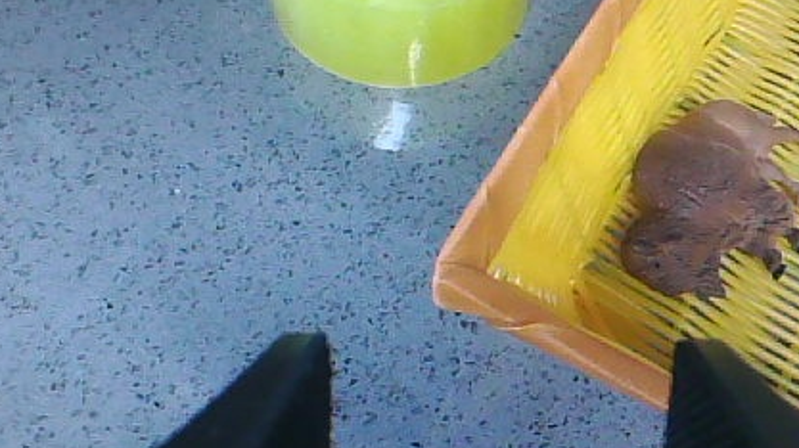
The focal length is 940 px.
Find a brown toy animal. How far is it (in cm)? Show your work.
Location: (706, 177)
Endpoints: (633, 179), (796, 224)
Size in pixels = sqrt((796 - 633)**2 + (224 - 179)**2) = 169 px
Actual size ~ 5.5 cm
Distance = focal length * actual size / size in pixels = 940 * 5.5 / 169 = 30.6 cm
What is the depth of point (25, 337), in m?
0.315
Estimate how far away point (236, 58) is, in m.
0.375
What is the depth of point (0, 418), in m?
0.302
